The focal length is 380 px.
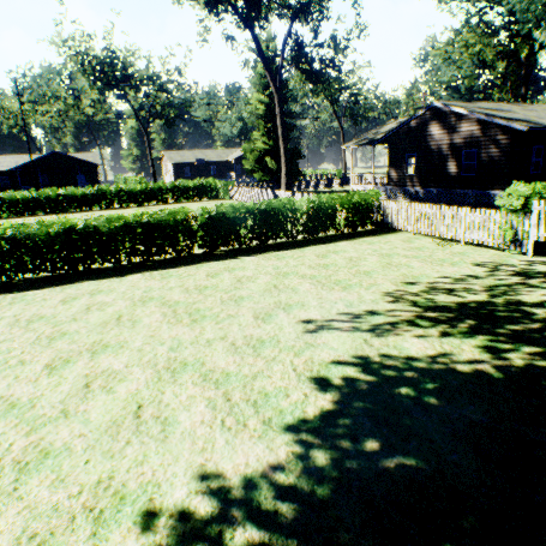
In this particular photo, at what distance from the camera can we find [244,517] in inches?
150

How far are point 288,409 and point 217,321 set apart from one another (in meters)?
3.58

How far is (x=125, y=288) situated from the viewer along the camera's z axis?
1130 cm

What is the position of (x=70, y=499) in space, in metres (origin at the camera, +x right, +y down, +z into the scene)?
(-2.11, 2.35, 4.16)

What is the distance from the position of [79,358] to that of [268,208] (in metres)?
9.82

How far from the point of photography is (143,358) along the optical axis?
7.08 m

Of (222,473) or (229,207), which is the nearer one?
(222,473)

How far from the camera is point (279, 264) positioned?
42.4 ft

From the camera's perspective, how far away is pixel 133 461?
463 centimetres

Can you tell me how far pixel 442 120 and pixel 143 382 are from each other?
25.7 meters

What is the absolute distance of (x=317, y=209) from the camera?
16.3 m

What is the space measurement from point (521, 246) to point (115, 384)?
12.3 metres

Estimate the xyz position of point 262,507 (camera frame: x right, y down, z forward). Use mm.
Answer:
(-103, 2305, 3906)

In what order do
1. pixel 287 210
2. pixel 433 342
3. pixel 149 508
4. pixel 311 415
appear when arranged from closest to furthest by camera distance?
pixel 149 508, pixel 311 415, pixel 433 342, pixel 287 210

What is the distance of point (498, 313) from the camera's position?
26.1 feet

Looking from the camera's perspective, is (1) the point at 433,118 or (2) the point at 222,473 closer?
(2) the point at 222,473

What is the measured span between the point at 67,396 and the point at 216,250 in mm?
9119

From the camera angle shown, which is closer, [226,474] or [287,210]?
[226,474]

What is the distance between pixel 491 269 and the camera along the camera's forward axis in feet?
36.0

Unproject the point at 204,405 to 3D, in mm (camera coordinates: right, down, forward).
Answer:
(-970, 1871, 5592)

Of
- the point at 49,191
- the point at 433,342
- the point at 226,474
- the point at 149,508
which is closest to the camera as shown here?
the point at 149,508

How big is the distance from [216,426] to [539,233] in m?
11.4

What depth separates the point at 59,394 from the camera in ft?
20.1
